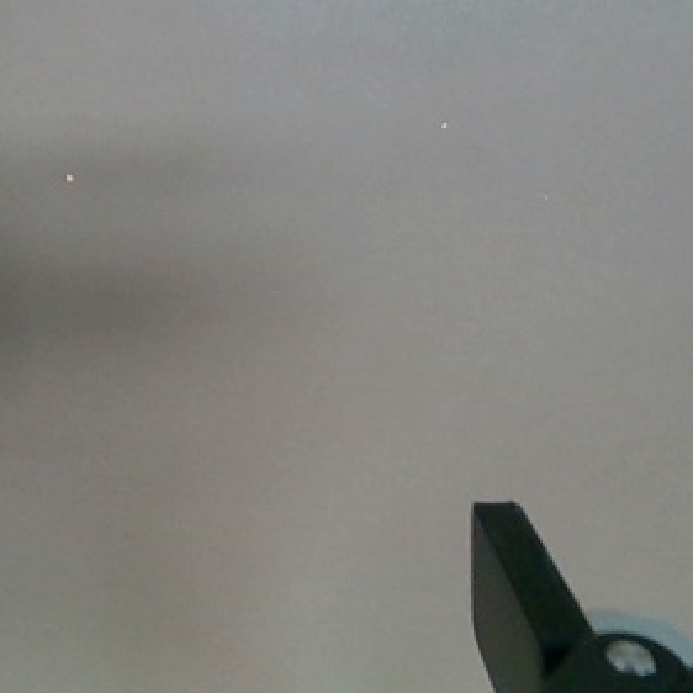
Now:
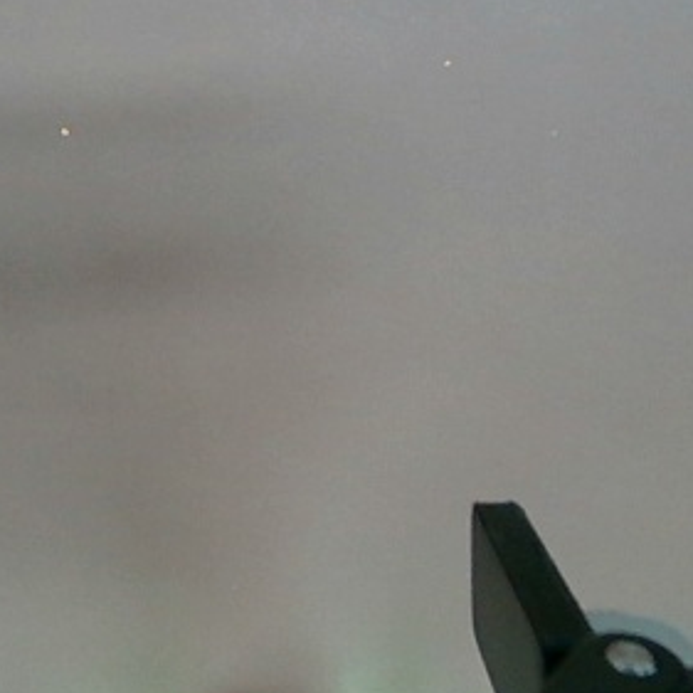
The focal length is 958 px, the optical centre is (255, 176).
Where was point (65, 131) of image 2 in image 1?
[69, 178]
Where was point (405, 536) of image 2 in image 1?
[389, 591]
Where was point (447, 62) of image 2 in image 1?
[445, 126]
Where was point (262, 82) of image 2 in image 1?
[265, 138]
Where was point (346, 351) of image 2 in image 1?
[337, 404]
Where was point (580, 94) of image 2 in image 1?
[572, 161]
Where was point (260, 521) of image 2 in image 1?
[245, 572]
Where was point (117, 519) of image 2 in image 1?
[102, 566]
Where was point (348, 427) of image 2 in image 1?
[336, 480]
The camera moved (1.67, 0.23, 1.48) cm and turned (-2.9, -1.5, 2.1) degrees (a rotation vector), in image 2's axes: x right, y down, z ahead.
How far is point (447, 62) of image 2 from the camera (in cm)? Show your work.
Match in image 1: (445, 126)
Lens distortion: small
Corrected for the turn = (445, 126) rotated by (2.9, 1.5, -2.1) degrees = (469, 69)
Disparity in x = 469 − 447 = 22 px
Pixels from centre = 469 − 255 = 214 px
Depth = (focal length × move right − pixels from centre × move ahead) ÷ disparity = (958 × 1.67 − 214 × 1.48) ÷ 22 = (1599.86 − 316.72) ÷ 22 = 1283.14 ÷ 22 = 58.3 cm
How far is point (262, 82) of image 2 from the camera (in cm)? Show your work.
Match in image 1: (265, 138)
Lens distortion: small
Corrected for the turn = (265, 138) rotated by (2.9, 1.5, -2.1) degrees = (288, 88)
Disparity in x = 288 − 262 = 26 px
Pixels from centre = 288 − 255 = 33 px
Depth = (focal length × move right − pixels from centre × move ahead) ÷ disparity = (958 × 1.67 − 33 × 1.48) ÷ 26 = (1599.86 − 48.84) ÷ 26 = 1551.02 ÷ 26 = 59.7 cm
